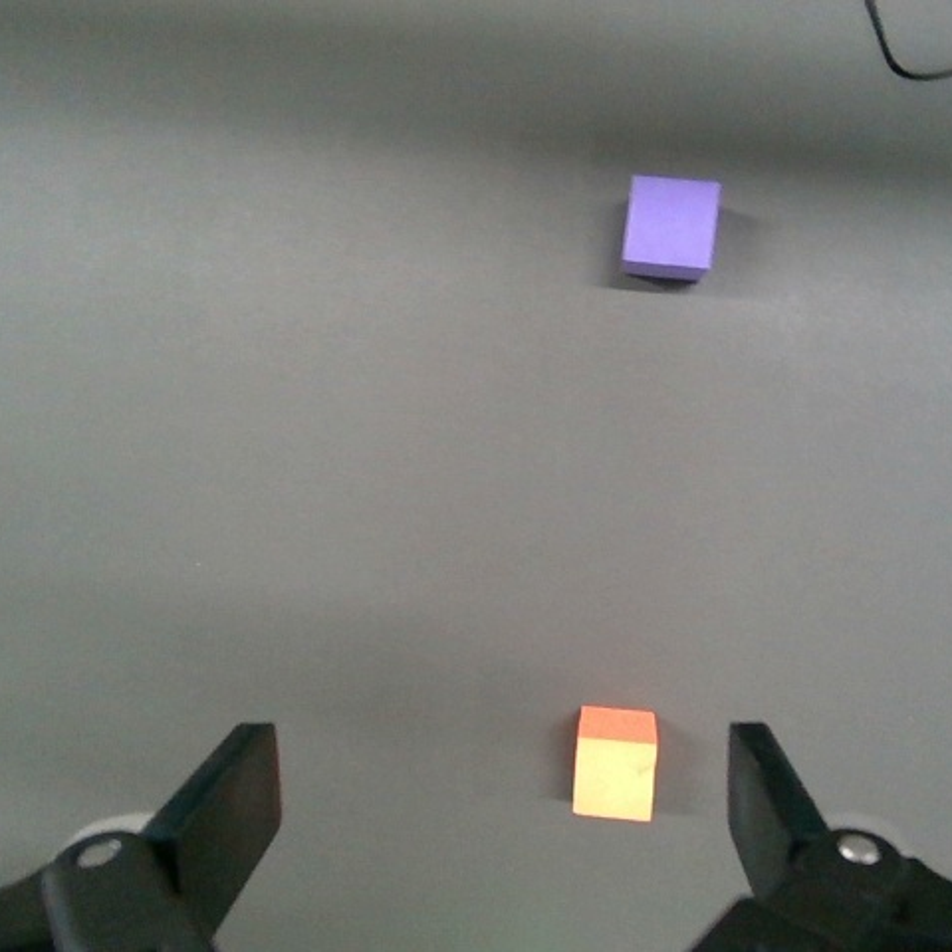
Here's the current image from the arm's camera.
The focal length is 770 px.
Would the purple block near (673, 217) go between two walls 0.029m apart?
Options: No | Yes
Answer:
No
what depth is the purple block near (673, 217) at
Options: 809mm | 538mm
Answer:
538mm
